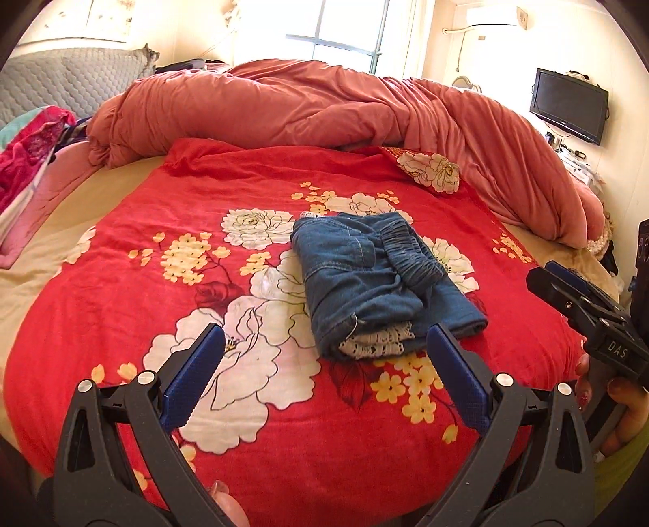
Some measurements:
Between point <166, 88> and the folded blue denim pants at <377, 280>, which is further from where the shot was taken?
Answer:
point <166, 88>
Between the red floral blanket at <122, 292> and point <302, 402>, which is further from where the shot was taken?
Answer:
the red floral blanket at <122, 292>
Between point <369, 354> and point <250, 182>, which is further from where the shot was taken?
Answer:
point <250, 182>
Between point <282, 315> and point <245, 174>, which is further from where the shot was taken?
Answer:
point <245, 174>
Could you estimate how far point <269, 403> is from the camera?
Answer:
0.153m
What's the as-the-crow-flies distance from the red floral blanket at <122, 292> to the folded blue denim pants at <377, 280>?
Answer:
0.264m
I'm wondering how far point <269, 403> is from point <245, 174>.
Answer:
0.450m
